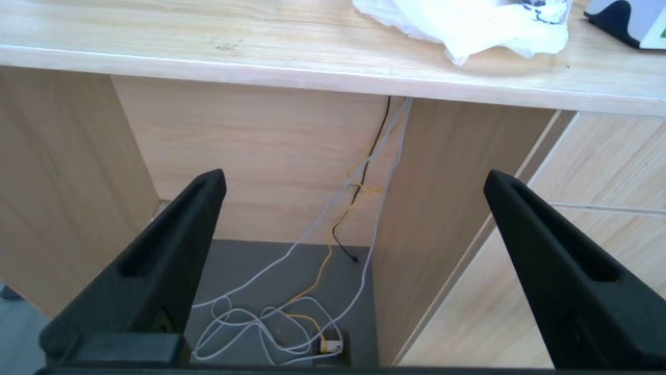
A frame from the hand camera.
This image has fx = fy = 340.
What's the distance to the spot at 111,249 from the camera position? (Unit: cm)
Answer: It's 88.2 cm away.
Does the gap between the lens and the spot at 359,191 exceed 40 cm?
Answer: Yes.
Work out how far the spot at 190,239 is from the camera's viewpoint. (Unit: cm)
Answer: The depth is 9.9 cm.
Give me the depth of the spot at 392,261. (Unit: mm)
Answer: Looks like 952 mm.
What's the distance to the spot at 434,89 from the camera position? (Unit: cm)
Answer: The depth is 29.7 cm.
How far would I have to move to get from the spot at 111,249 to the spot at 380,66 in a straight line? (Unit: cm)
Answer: Close to 86.9 cm.
